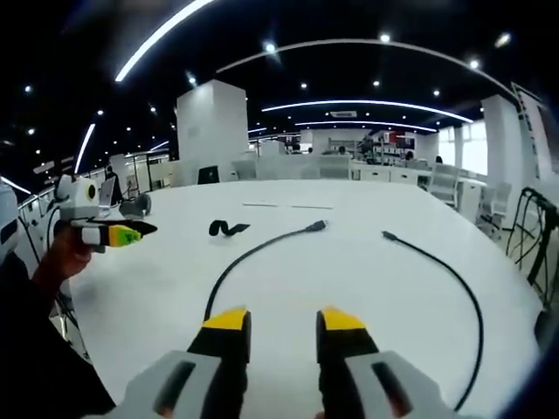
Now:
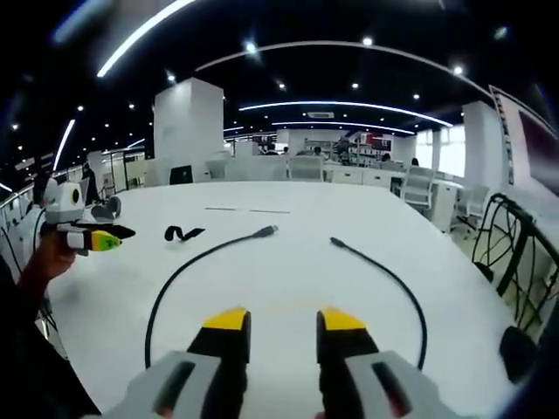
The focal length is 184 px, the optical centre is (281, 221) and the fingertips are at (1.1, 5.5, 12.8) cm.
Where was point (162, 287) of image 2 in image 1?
[214, 284]
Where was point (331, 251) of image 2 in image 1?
[379, 245]
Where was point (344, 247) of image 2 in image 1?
[396, 240]
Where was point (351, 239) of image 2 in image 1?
[399, 233]
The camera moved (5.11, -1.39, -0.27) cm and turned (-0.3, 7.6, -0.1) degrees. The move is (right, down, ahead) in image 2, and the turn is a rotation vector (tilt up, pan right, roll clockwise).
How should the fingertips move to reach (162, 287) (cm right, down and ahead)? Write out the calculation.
Match in image 1: (214, 284)
Lens distortion: too large to triangulate
Depth ≈ 21.3 cm
Right of the camera ≈ -17.3 cm
Down from the camera ≈ 9.5 cm
From the fingertips = (right, down, depth) - fingertips = (-17.3, 9.5, 21.3) - (1.1, 5.5, 12.8) = (-18.4, 4.0, 8.5) cm
Between the fingers? no
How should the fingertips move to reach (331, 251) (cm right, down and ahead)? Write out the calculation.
Match in image 1: (379, 245)
Lens distortion: too large to triangulate
Depth ≈ 31.2 cm
Right of the camera ≈ 8.8 cm
Down from the camera ≈ 5.3 cm
From the fingertips = (right, down, depth) - fingertips = (8.8, 5.3, 31.2) - (1.1, 5.5, 12.8) = (7.7, -0.2, 18.4) cm
Between the fingers? no
